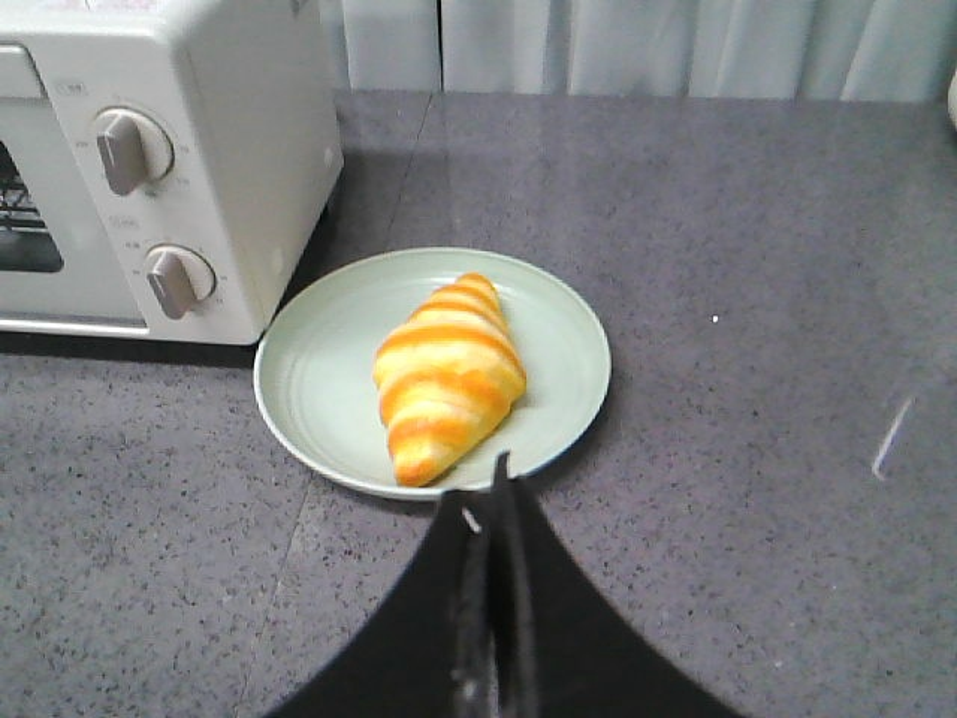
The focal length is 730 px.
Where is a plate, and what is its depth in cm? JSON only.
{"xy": [317, 397], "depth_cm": 41.6}
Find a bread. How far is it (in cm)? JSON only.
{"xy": [446, 370], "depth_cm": 37.3}
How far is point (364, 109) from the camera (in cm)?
69.7
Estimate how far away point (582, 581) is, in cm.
8.4
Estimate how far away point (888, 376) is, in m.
0.431
